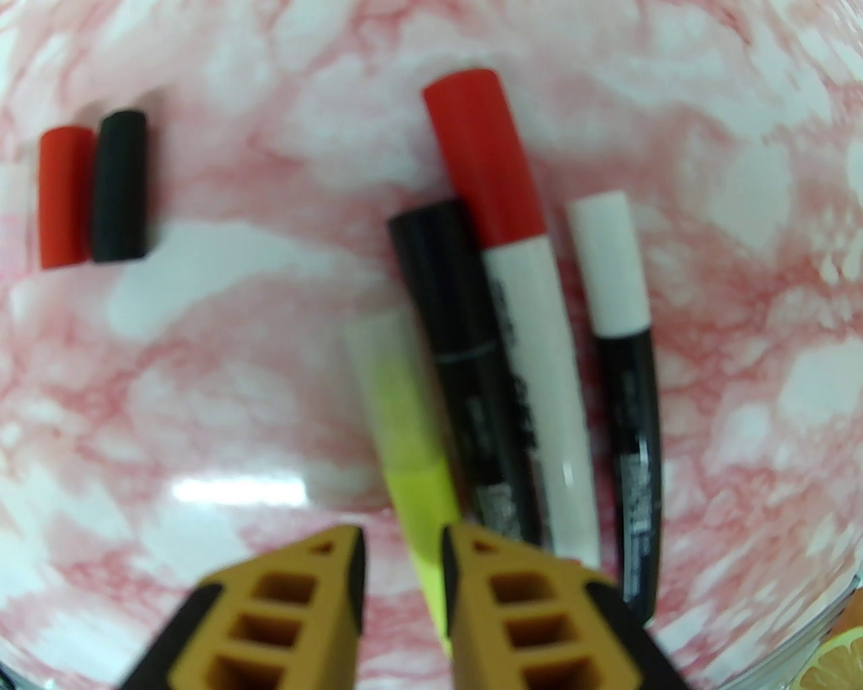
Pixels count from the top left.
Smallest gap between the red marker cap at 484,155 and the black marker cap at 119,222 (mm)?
66

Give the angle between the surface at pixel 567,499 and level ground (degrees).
8

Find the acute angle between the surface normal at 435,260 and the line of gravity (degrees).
12

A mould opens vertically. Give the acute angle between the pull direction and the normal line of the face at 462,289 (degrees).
6

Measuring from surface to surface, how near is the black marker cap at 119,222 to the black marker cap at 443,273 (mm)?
57

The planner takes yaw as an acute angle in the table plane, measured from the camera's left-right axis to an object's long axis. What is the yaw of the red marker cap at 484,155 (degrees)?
74

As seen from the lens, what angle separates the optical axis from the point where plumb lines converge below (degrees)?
13

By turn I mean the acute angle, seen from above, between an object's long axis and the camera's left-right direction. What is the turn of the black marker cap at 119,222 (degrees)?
88

